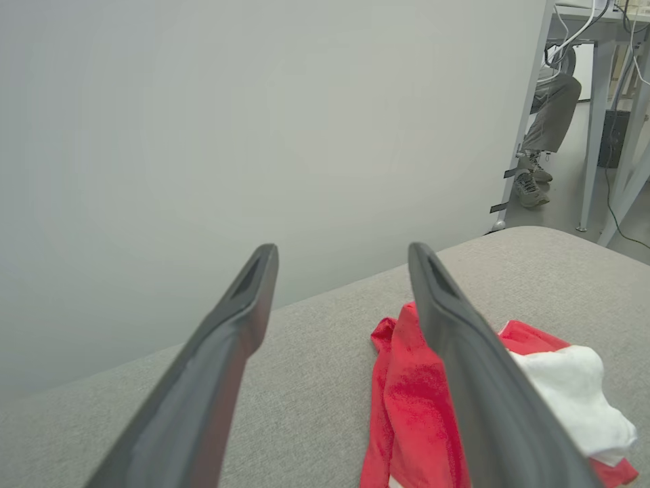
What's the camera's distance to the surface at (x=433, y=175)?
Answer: 71.1 cm
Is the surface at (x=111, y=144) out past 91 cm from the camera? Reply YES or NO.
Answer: NO
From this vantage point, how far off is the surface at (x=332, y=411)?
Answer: 30.0 cm
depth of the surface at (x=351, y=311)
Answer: 42.4 cm
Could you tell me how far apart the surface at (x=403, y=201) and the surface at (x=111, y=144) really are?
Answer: 53.6 cm
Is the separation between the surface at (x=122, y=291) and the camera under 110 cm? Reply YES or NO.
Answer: YES
